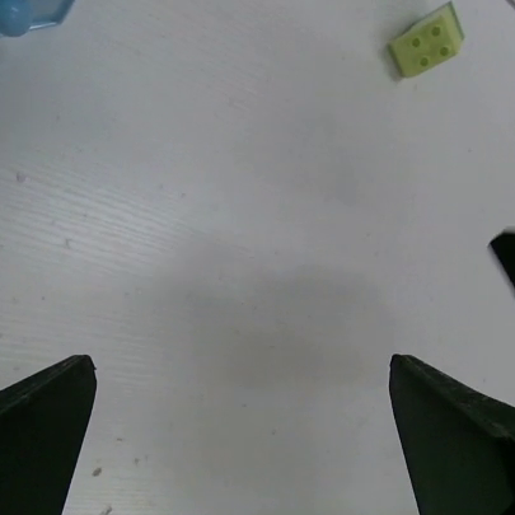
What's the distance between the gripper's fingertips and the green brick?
The green brick lies roughly 36.0 centimetres from the fingertips.
